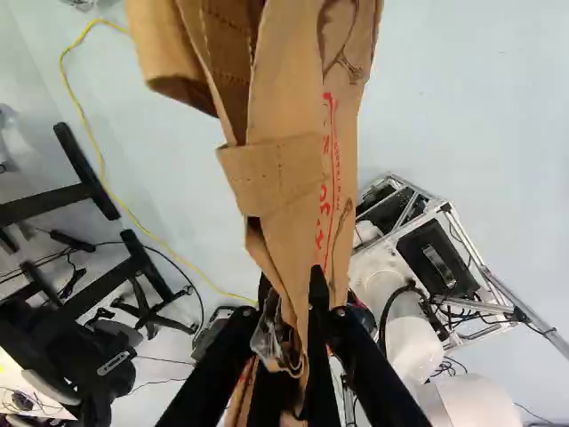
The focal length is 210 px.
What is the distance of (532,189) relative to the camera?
1.034 m

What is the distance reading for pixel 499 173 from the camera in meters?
1.029

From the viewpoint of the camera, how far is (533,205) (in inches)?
41.78

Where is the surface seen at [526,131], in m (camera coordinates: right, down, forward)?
(1.075, -0.416, 0.944)

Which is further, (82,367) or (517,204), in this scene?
(517,204)

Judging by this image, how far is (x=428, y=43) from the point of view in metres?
0.865

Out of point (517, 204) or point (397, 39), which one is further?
point (517, 204)

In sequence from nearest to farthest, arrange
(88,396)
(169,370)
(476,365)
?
1. (88,396)
2. (476,365)
3. (169,370)

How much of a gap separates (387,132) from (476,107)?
1.288 feet

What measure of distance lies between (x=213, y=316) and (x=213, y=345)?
1626 mm

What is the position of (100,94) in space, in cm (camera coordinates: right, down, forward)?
(-98.3, -64.7, 105.8)

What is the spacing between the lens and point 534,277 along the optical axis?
121.0 centimetres

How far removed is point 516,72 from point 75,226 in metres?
2.555

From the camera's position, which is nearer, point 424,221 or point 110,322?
point 424,221

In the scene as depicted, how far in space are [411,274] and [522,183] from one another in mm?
935

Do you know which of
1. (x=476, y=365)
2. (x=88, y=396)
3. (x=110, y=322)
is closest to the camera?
(x=88, y=396)

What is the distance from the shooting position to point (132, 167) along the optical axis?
119.4cm

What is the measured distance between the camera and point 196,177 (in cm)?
118.6

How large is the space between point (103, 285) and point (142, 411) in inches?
85.76

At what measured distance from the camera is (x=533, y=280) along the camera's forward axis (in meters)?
1.217

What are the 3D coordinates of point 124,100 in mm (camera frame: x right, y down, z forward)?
(-849, -611, 1059)

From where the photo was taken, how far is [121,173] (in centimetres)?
121.2

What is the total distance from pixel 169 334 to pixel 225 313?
0.658m
